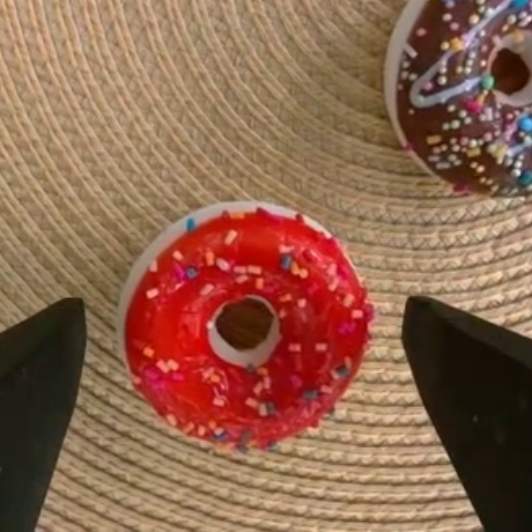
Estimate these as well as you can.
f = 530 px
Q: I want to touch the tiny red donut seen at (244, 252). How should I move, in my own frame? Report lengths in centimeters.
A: 0 cm left; 2 cm up; 0 cm back.
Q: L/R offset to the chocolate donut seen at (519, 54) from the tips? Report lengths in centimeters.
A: 5 cm right.
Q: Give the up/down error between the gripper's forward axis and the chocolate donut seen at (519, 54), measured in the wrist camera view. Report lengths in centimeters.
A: 5 cm up.
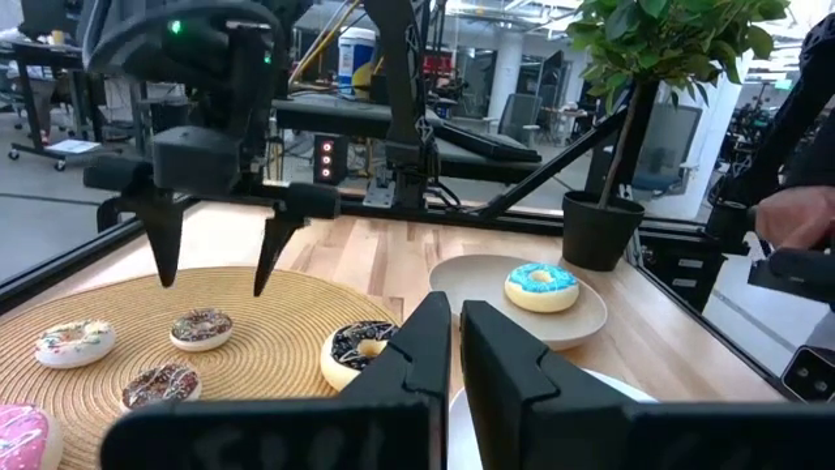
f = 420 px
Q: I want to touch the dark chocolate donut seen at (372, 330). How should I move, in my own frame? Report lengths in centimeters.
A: 5 cm left; 15 cm down; 22 cm forward.
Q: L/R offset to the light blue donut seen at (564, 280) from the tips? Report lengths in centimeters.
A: 16 cm right.
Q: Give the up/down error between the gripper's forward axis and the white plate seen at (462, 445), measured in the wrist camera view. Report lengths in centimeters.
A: 19 cm down.
